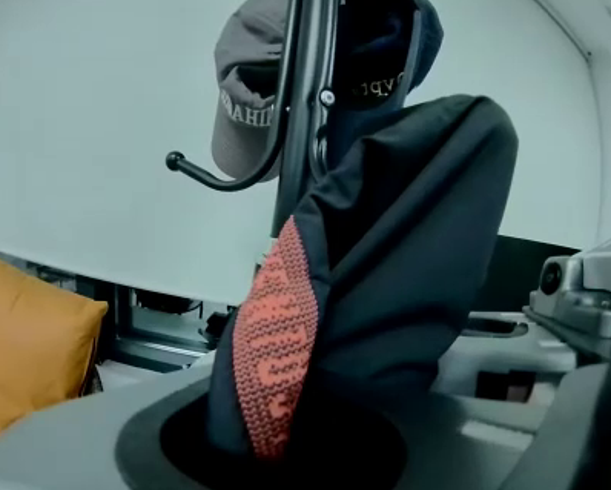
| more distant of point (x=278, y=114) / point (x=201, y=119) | point (x=201, y=119) |
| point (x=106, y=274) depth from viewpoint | 481 mm |
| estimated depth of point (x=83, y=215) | 444 mm |
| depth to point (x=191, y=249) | 528 mm |
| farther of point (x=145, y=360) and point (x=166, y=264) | point (x=145, y=360) |
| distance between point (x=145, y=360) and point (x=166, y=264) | 437 mm |
